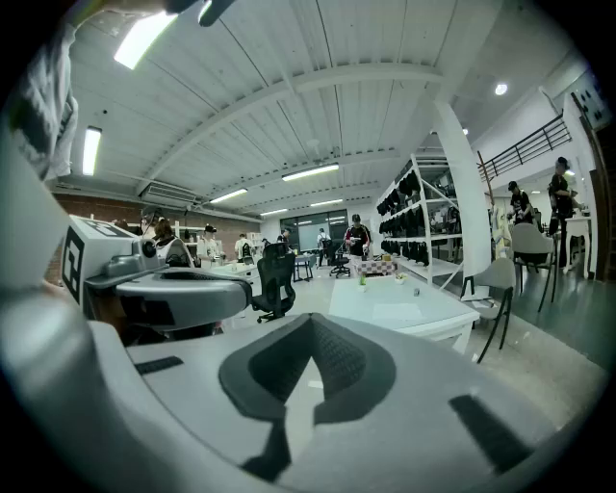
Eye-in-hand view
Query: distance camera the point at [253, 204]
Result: About 506 centimetres.
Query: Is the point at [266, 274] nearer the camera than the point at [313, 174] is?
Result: Yes.
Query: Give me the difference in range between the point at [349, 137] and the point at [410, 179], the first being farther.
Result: About 85 centimetres.
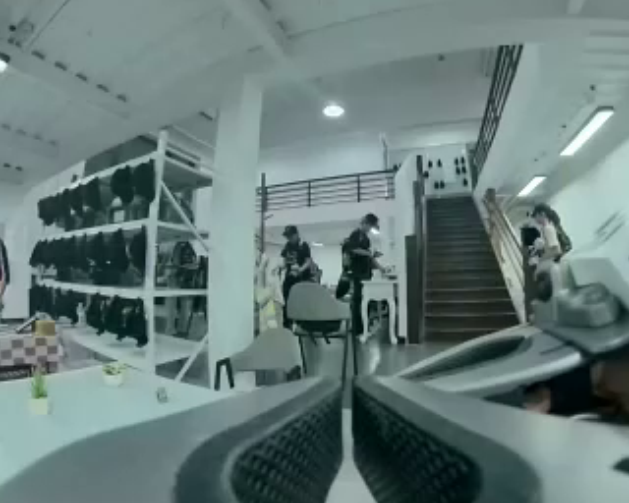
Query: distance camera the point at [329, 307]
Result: About 210 centimetres.
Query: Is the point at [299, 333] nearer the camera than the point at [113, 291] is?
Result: No.
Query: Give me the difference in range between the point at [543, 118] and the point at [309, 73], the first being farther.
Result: About 54 centimetres.
